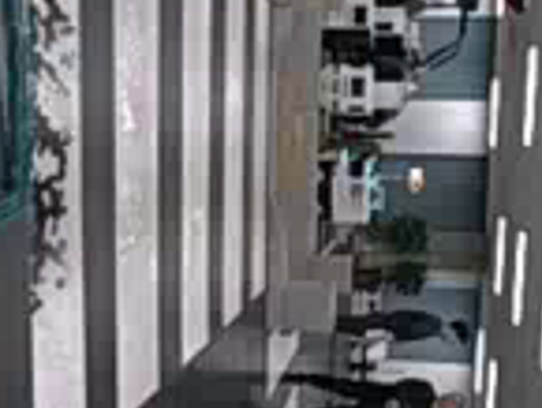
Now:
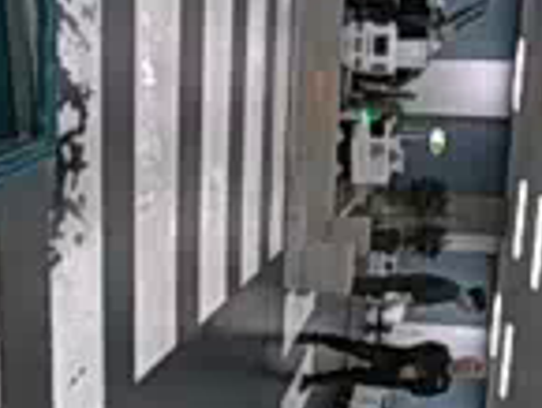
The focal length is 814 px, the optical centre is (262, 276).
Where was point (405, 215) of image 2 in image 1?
[386, 253]
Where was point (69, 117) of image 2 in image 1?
[48, 163]
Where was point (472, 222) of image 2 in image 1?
[453, 259]
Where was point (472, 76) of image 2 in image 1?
[449, 116]
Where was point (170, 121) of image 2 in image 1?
[149, 165]
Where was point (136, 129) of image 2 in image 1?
[116, 173]
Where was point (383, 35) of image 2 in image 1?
[359, 77]
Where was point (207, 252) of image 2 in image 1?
[189, 295]
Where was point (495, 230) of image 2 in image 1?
[475, 265]
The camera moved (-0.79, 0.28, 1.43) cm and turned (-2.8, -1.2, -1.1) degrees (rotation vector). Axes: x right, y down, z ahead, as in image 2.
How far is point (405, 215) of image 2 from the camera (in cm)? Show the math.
In image 1: (386, 253)
Lens distortion: small
Corrected for the turn = (386, 253) rotated by (2.8, 1.2, 1.1) degrees = (405, 216)
Parallax in y = 216 - 215 = 1 px, too small to triangulate
Depth by eye ~ 1410.3 cm
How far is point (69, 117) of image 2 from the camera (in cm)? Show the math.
In image 1: (48, 163)
Lens distortion: small
Corrected for the turn = (48, 163) rotated by (2.8, 1.2, 1.1) degrees = (67, 119)
Parallax in x = 67 - 69 = -2 px, too small to triangulate
Depth by eye ~ 252.0 cm
